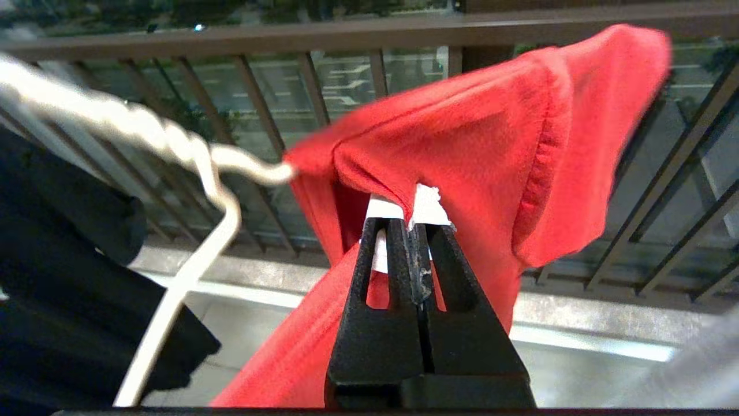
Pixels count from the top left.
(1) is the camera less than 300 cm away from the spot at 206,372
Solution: Yes.
